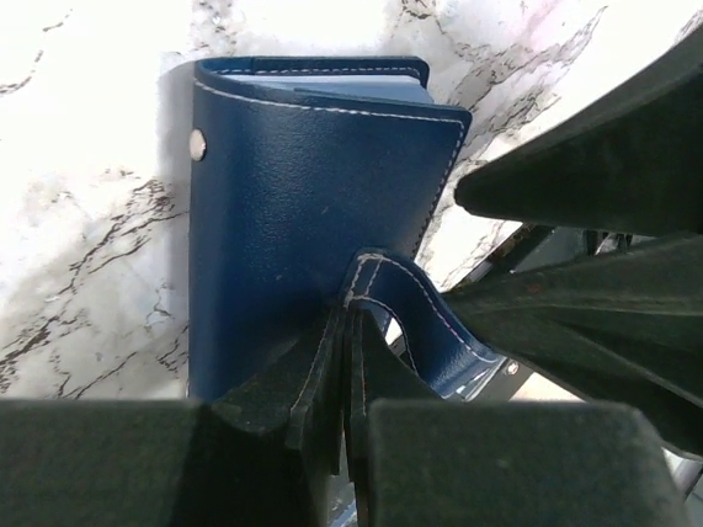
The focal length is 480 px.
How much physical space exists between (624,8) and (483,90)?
0.099 m

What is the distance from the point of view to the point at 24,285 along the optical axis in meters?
0.103

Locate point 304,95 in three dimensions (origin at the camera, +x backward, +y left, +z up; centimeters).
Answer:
(-9.9, 1.0, 3.4)

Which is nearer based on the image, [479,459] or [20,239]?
[479,459]

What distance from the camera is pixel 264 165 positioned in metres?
0.103

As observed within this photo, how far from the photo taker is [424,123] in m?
0.124

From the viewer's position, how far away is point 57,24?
3.41 inches

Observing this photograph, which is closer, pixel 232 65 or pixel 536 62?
pixel 232 65

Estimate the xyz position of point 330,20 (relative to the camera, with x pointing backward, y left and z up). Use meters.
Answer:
(-0.120, 0.005, 0.061)

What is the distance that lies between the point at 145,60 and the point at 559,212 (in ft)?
0.414

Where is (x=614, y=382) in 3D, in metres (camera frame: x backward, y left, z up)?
(-0.127, -0.071, -0.032)

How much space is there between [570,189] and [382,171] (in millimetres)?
64

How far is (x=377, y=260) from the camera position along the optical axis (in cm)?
14.2

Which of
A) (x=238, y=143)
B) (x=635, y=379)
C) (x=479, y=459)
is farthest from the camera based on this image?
(x=635, y=379)

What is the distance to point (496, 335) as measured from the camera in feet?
0.430

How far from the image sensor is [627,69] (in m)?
0.236

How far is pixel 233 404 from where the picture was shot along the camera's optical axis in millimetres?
77

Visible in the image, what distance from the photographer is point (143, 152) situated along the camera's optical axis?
10.6cm

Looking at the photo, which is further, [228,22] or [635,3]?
[635,3]

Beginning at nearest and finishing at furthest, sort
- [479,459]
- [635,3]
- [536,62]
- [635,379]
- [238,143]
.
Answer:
[479,459]
[238,143]
[635,379]
[536,62]
[635,3]

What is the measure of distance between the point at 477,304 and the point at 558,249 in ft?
0.544

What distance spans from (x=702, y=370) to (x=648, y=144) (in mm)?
60

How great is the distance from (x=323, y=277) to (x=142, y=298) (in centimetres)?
4.6
